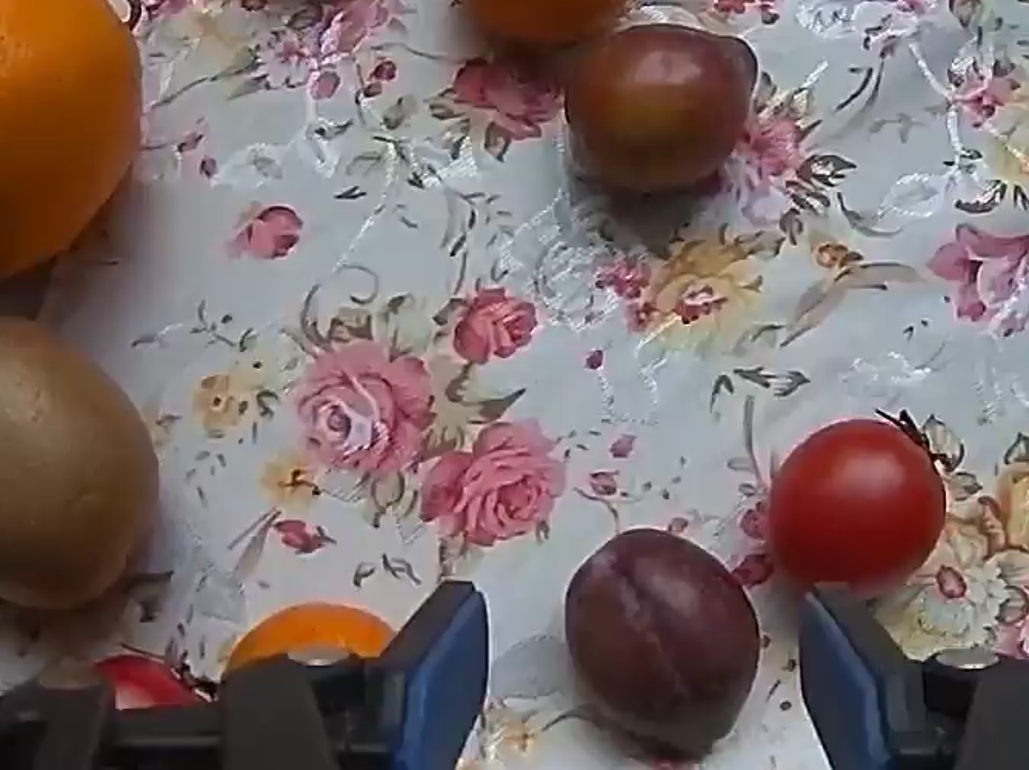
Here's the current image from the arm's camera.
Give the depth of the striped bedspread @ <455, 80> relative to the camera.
I can't answer that: there isn't a striped bedspread in the photo.
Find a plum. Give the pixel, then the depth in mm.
<662, 661>, 191 mm
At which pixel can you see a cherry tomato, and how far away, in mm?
<859, 504>, 205 mm
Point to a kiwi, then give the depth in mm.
<16, 461>, 176 mm
